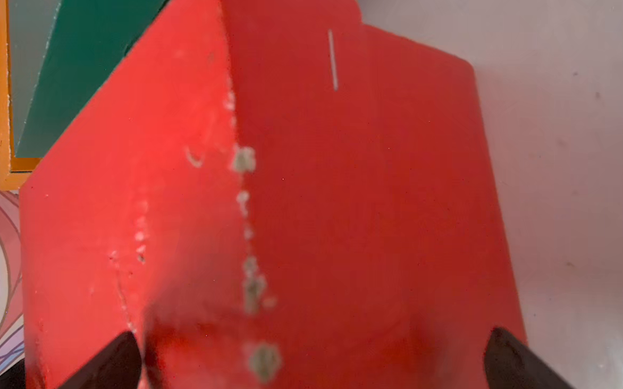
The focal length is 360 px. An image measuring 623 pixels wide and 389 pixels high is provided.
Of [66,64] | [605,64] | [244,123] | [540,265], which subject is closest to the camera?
[244,123]

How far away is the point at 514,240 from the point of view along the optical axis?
0.453 ft

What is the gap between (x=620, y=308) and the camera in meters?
0.118

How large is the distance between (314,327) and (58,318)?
0.168m

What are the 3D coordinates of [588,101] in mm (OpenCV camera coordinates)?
(93, -30, 116)

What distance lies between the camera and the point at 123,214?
111 millimetres

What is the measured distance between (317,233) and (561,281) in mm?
103

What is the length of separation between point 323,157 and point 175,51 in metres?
0.042

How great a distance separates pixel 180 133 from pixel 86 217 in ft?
0.284

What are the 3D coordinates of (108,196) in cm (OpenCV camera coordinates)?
(-6.8, 0.0, 12.2)

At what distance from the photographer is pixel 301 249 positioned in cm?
7.4

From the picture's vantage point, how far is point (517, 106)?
0.433 ft

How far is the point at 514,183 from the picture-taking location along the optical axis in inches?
5.34

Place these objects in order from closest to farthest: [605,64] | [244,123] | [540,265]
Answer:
[244,123], [605,64], [540,265]

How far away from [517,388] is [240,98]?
85 mm

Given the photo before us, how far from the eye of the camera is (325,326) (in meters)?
0.076

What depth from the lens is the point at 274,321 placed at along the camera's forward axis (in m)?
0.069

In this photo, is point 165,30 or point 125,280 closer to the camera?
point 165,30

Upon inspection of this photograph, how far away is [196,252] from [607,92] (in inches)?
5.23

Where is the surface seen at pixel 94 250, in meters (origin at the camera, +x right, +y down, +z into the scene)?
(-0.079, 0.018, 0.135)

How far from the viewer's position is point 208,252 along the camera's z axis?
0.076 metres

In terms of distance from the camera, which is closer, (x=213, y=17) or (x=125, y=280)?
(x=213, y=17)
